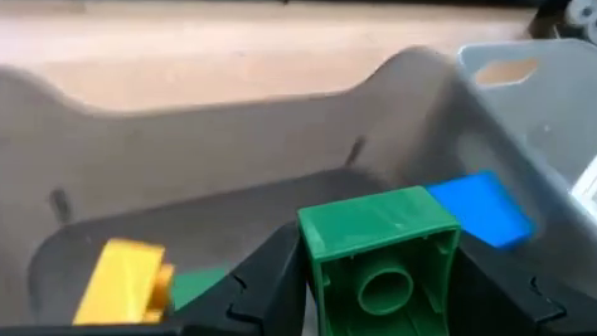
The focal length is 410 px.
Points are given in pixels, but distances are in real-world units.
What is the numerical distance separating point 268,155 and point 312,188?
0.113 ft

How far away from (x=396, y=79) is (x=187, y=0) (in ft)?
0.61

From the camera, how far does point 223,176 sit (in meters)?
0.21

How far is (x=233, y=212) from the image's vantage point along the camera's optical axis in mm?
210

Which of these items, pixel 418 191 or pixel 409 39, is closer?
pixel 418 191

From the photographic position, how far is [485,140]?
0.602ft

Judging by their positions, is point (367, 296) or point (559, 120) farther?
point (559, 120)

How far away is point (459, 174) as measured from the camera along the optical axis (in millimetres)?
196

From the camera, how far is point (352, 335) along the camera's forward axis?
10.0cm

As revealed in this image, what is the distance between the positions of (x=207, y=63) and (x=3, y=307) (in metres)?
0.17

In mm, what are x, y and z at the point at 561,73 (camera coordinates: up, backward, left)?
(63, -258, -175)

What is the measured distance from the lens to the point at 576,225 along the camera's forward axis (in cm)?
15.1

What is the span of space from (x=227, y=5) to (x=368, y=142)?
0.550 feet

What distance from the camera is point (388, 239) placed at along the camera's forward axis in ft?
0.29

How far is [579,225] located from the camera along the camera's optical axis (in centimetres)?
15.0

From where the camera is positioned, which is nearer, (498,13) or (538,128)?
(538,128)

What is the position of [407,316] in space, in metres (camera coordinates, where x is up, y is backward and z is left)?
(-0.037, -0.101, -0.028)
